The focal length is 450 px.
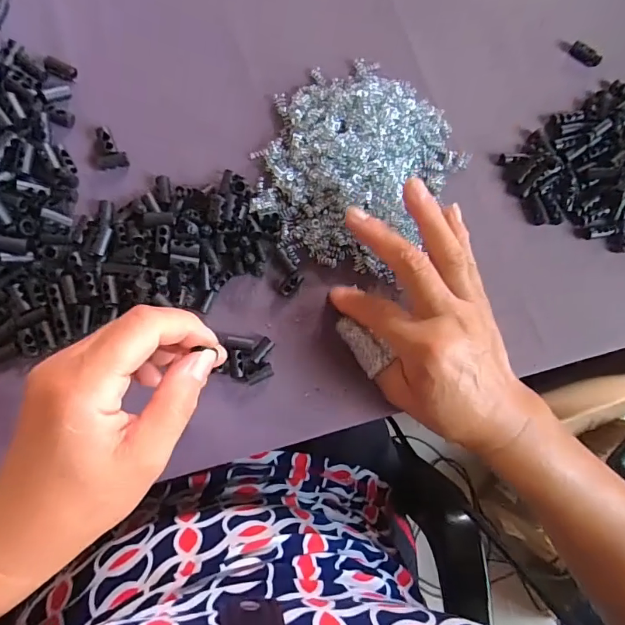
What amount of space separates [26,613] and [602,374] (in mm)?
888

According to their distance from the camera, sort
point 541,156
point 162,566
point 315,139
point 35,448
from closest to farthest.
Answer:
point 35,448, point 162,566, point 315,139, point 541,156

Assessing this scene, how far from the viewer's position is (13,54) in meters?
0.289

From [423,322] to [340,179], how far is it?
11.1 centimetres

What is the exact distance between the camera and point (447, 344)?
0.252 m

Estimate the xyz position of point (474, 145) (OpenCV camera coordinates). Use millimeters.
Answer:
(121, -125, 341)

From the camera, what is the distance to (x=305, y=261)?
31.3 cm

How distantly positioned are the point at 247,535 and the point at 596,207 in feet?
1.133

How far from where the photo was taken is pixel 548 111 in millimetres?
354

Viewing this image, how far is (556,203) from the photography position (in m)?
0.343

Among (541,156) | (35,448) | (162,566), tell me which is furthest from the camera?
(541,156)

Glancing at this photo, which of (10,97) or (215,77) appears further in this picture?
(215,77)

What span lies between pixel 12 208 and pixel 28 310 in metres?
0.062

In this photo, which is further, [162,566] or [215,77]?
[215,77]

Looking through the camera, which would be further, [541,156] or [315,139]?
[541,156]

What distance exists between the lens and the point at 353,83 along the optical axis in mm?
318

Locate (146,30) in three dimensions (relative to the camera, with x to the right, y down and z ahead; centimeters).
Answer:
(-11.6, -19.8, 31.8)

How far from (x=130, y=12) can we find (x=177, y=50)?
4.0 centimetres

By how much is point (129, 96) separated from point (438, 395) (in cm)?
28.1

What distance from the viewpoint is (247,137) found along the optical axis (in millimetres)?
317

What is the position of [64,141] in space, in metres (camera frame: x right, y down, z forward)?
(-0.159, -0.110, 0.292)

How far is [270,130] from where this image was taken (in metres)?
0.319

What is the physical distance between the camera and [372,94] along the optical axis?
31.0 centimetres
